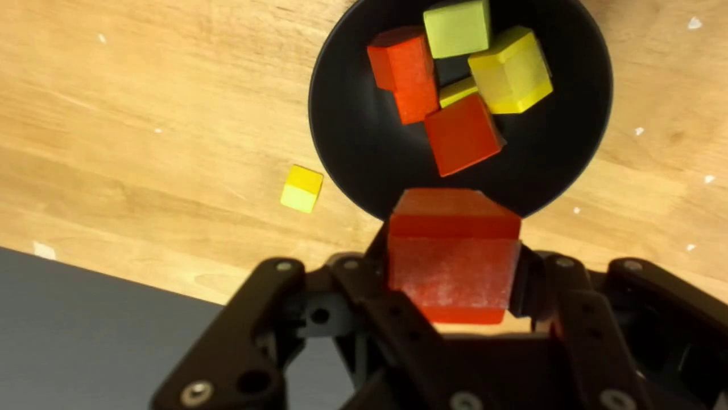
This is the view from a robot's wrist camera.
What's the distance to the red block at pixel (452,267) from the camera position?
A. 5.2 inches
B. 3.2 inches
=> A
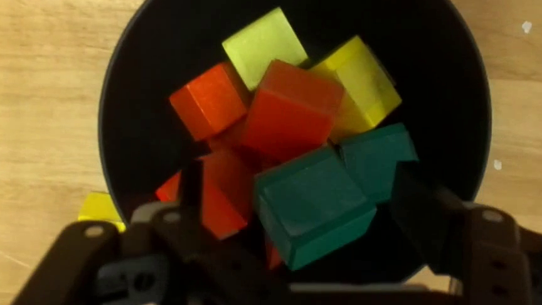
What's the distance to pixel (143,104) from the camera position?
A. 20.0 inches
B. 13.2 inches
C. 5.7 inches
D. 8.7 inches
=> D
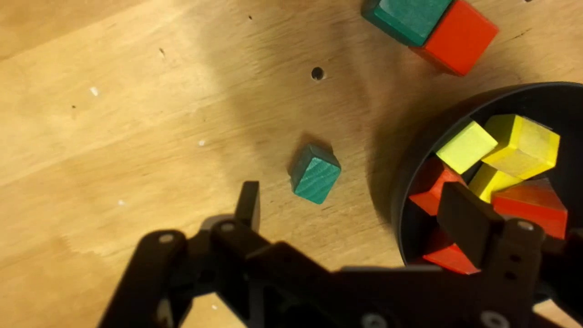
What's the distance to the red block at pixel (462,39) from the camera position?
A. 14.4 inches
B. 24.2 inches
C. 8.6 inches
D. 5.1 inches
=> C
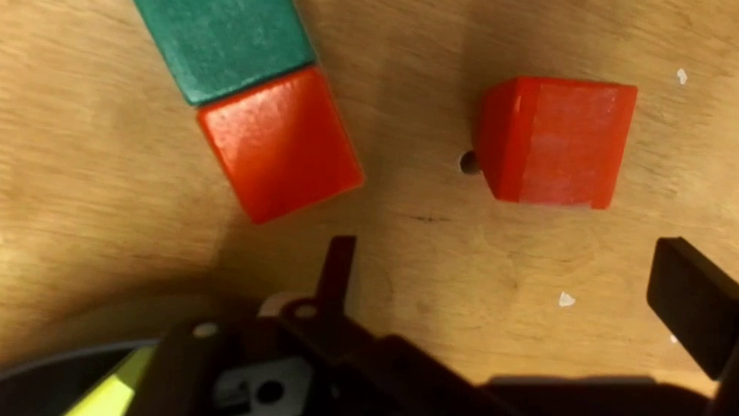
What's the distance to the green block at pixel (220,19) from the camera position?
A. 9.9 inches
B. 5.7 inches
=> B
